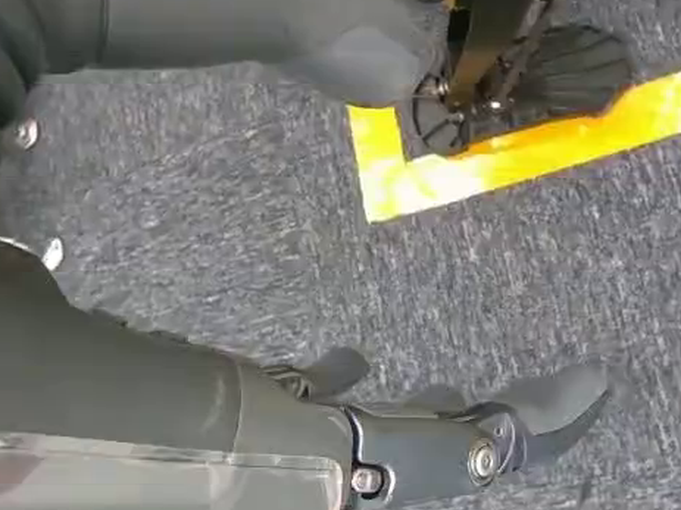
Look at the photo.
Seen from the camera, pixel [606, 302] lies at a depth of 64.9 centimeters.
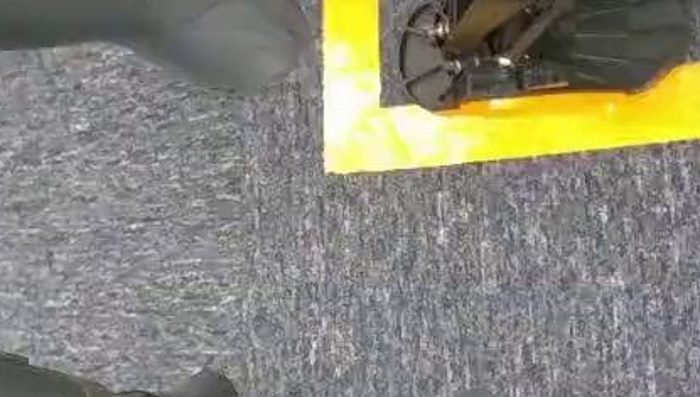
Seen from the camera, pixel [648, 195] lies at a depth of 64.2 centimeters.
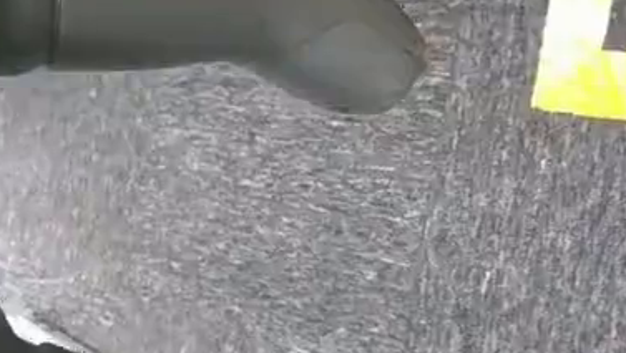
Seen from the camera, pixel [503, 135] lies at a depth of 74.7 centimeters.
